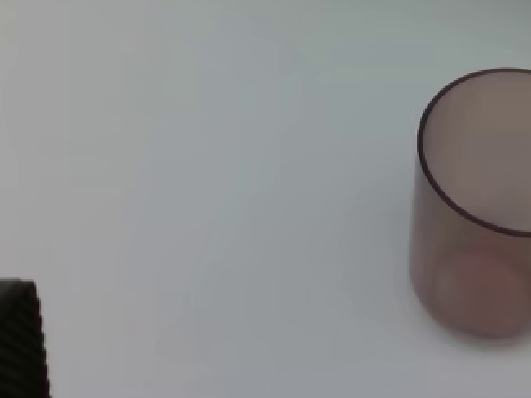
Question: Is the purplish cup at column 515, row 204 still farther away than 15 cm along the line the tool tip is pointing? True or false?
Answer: true

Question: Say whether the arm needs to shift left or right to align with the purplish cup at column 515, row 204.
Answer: Confirmed: right.

